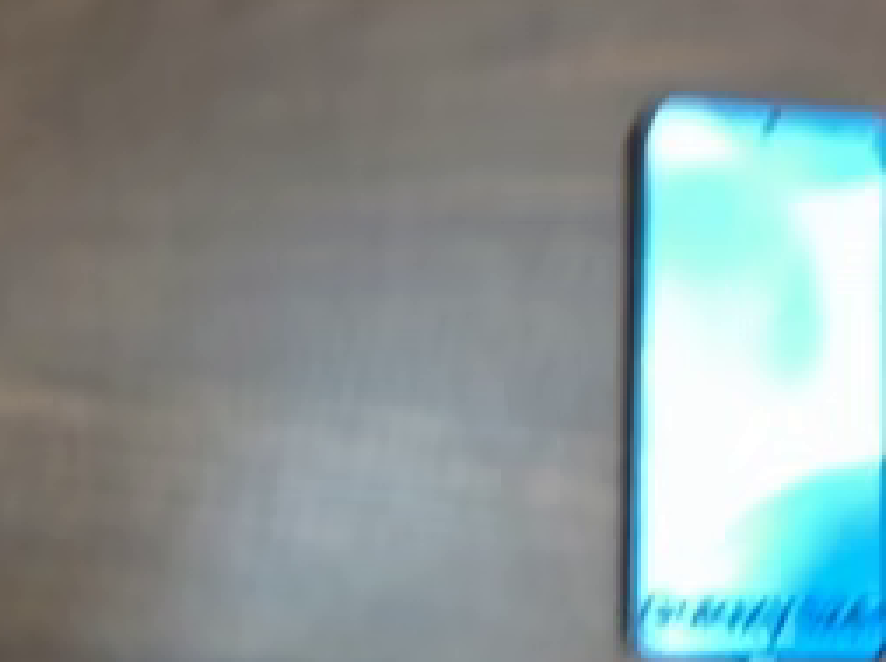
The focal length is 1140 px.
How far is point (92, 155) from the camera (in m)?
0.314
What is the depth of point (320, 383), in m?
0.315
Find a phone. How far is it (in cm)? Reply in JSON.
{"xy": [761, 176], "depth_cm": 32.2}
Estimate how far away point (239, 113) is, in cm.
31.9
